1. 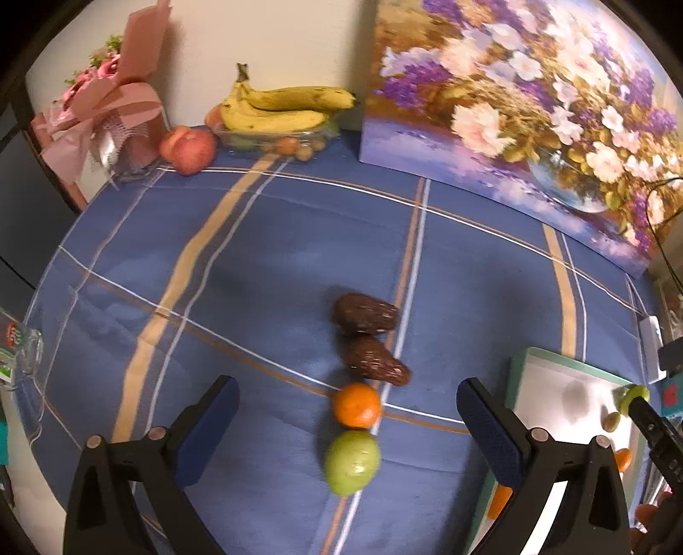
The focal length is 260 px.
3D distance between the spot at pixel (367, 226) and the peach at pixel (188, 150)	0.294 m
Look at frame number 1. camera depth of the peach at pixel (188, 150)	0.291 m
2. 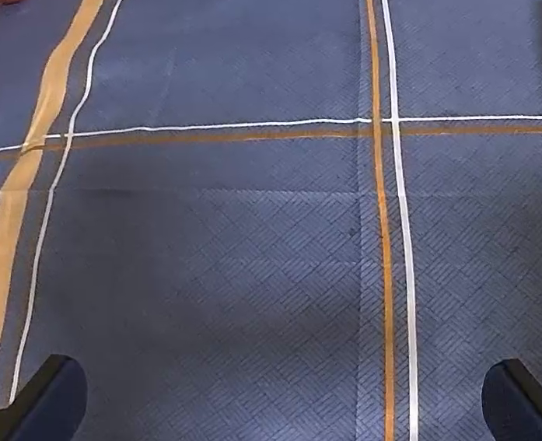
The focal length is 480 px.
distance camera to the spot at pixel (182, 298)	0.218 m
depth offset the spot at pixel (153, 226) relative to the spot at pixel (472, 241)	0.045 m
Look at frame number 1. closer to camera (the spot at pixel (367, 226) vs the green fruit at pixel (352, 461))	The green fruit at pixel (352, 461)
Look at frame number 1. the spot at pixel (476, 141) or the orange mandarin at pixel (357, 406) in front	The orange mandarin at pixel (357, 406)
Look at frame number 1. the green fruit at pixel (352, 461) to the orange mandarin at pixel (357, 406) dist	0.040 m
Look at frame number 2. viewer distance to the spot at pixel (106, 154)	0.272 m
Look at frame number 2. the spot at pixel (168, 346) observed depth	0.210 m
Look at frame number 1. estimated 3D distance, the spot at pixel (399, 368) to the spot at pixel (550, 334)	0.186 m
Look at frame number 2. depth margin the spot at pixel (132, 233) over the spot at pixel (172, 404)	0.045 m
